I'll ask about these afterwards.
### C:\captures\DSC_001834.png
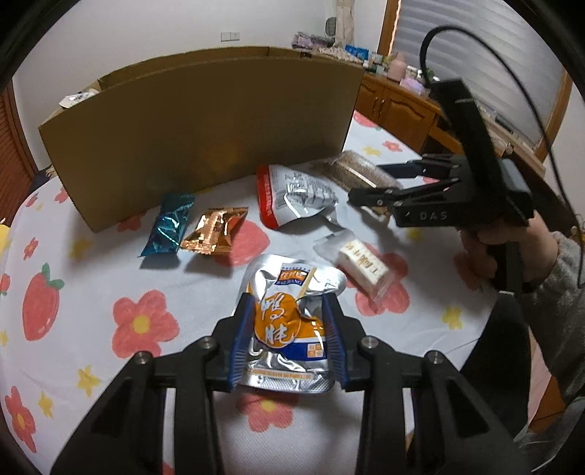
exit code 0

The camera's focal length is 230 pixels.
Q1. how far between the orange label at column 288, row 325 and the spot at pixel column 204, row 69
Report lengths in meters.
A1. 0.182

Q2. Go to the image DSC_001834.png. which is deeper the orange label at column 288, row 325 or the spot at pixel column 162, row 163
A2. spot at pixel column 162, row 163

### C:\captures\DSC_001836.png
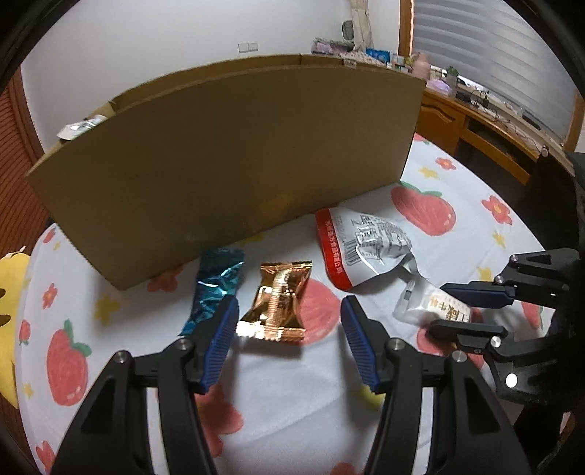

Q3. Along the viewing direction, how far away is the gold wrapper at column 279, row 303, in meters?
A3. 0.122

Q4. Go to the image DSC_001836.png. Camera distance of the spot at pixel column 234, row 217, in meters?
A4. 0.157

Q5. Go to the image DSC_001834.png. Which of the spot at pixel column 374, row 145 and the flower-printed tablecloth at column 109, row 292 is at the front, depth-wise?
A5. flower-printed tablecloth at column 109, row 292

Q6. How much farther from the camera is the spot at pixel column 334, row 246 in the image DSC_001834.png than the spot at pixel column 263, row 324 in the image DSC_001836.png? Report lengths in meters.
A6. 0.059

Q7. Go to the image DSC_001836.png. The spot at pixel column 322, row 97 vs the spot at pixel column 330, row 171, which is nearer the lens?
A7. spot at pixel column 322, row 97

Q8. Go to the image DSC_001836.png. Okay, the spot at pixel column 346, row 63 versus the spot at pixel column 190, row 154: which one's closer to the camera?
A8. spot at pixel column 190, row 154

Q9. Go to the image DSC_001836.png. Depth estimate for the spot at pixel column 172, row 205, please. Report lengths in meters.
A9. 0.123

